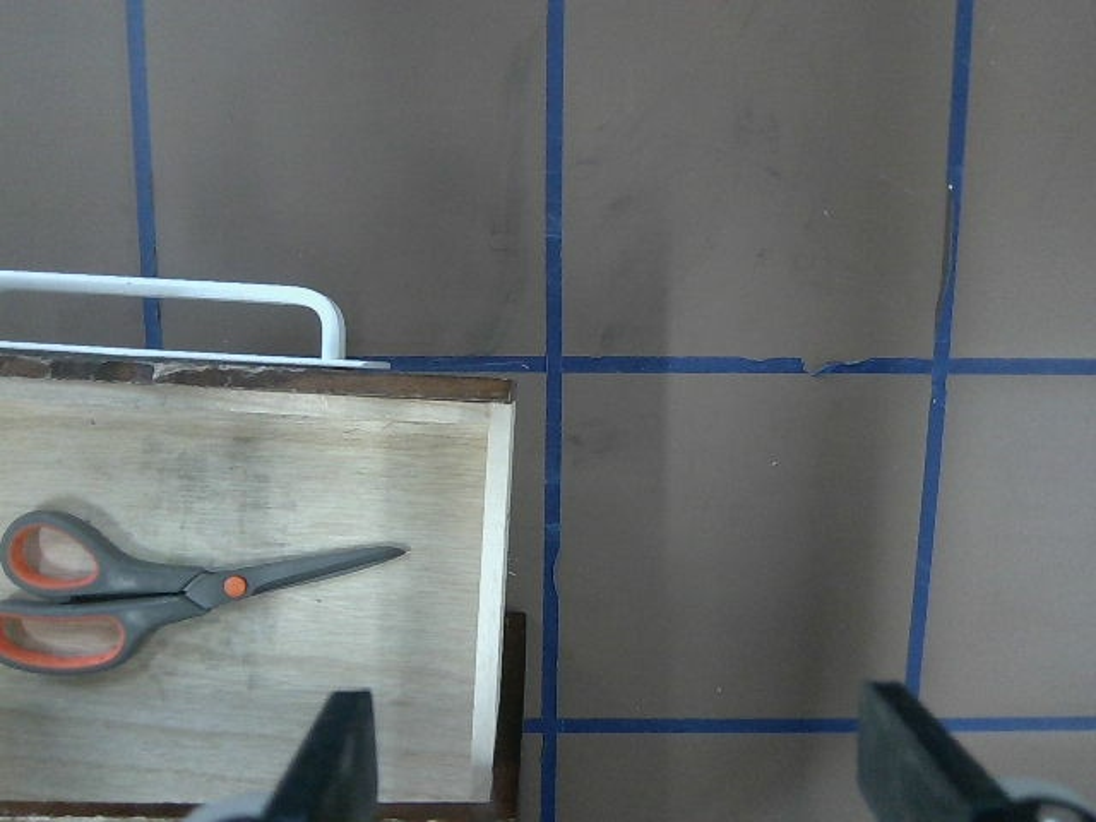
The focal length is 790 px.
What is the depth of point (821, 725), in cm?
52.2
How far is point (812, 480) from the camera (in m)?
0.50
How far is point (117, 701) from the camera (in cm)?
37.6
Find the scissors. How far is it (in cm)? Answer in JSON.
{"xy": [112, 598], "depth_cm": 36.6}
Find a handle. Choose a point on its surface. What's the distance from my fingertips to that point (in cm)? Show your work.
Where the fingertips would meet: pixel (611, 703), depth ≈ 16.0 cm
Handle: pixel (47, 637), depth ≈ 36.8 cm
Forward = object depth - fingertip depth = 36.8 - 16.0 = 20.8 cm
Right of the fingertips ≈ -24.9 cm
Down from the fingertips ≈ 4.8 cm
Total distance = √(forward² + right² + down²) = √(20.8² + (-24.9)² + 4.8²) = 32.8 cm
